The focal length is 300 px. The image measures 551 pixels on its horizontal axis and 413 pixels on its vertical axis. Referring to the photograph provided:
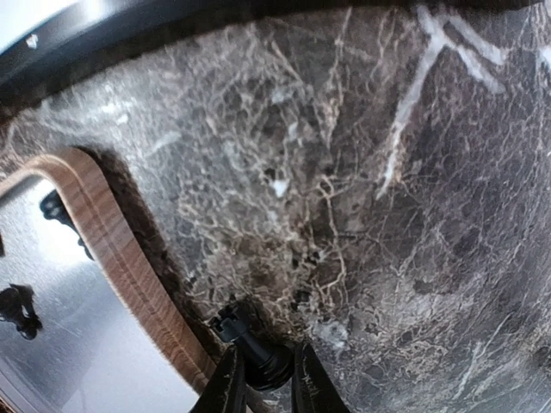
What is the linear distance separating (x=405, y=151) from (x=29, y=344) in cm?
18.1

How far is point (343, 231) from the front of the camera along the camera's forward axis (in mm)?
77

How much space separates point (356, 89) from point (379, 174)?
2.2 cm

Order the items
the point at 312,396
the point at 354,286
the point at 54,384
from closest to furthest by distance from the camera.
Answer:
the point at 312,396, the point at 354,286, the point at 54,384

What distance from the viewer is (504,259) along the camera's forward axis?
0.080 m

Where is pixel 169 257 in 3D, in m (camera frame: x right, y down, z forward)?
(-0.029, 0.015, 0.082)

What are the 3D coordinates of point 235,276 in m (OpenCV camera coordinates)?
(-0.009, 0.020, 0.083)

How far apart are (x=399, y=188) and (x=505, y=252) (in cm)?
5.3

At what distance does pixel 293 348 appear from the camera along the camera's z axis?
0.094m

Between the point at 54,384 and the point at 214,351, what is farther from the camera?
the point at 54,384

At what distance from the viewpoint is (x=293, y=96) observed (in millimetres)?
66

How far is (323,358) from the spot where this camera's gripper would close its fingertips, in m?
0.020

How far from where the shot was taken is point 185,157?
0.071 metres

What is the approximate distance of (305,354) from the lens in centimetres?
8.2

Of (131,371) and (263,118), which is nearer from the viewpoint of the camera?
(263,118)

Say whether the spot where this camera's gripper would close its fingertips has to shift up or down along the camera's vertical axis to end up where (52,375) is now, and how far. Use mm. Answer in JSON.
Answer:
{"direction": "down", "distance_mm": 40}

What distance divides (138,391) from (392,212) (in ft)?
0.428

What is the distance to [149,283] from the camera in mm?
78

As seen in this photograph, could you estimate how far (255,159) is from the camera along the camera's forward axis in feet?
0.234

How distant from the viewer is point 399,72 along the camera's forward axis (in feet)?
0.204

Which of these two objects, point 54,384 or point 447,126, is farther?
point 54,384

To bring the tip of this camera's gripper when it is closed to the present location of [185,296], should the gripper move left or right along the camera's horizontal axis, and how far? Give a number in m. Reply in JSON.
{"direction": "left", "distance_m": 0.026}

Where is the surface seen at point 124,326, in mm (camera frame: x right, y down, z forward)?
(-52, 43, 93)

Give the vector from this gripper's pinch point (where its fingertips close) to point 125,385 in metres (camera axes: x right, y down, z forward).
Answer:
(-0.066, 0.030, 0.015)

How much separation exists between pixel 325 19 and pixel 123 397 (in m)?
0.170

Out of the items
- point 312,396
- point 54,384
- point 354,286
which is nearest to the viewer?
point 312,396

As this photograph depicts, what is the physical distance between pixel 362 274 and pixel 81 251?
0.089 metres
